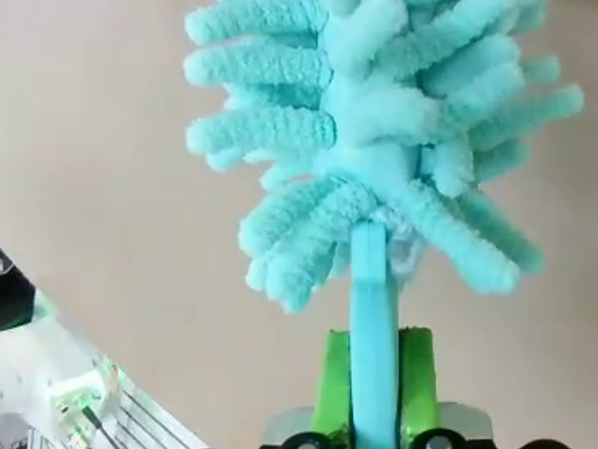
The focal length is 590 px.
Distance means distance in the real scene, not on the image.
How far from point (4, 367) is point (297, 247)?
2.377ft

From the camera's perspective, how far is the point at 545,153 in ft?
1.074

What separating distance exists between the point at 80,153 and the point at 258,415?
32.0cm

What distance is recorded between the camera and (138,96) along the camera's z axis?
523mm

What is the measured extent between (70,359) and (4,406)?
122mm

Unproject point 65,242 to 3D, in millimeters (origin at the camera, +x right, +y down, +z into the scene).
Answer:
(-255, 20, 604)

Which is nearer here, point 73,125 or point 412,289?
point 412,289

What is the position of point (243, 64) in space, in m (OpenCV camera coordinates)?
(-0.012, -0.034, 0.121)

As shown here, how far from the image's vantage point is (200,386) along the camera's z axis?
503 mm

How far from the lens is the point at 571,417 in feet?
1.071

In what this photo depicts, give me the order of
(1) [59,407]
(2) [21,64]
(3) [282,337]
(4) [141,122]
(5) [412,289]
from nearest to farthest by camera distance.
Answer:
1. (5) [412,289]
2. (3) [282,337]
3. (4) [141,122]
4. (2) [21,64]
5. (1) [59,407]

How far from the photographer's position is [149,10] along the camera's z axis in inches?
20.10

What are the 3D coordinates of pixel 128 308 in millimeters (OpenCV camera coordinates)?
(-166, 81, 549)

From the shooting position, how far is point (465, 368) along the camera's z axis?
36.5cm

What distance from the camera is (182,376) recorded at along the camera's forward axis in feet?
1.691

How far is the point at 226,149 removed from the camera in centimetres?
13.1

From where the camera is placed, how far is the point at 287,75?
4.73 inches

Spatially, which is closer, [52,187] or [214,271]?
[214,271]

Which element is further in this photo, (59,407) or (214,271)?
(59,407)

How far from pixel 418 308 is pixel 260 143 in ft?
0.917

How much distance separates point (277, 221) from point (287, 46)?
3.8 centimetres

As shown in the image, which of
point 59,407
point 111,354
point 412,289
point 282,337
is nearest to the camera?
point 412,289

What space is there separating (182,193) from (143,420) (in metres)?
0.436
